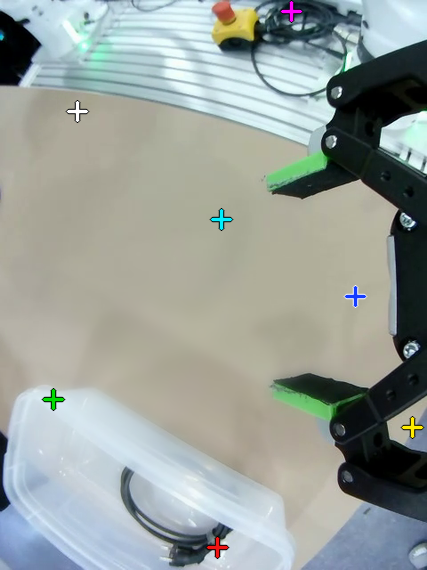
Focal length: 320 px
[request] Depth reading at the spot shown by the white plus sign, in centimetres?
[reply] 43.5 cm
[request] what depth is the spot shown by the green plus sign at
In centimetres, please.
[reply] 28.1 cm
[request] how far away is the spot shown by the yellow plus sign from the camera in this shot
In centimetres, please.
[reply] 29.3 cm
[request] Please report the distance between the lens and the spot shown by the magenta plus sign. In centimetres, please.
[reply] 48.9 cm
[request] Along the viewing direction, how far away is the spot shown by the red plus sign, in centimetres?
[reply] 32.8 cm
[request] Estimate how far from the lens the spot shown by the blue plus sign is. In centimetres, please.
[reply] 32.1 cm
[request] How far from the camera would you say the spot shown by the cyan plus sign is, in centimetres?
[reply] 36.4 cm
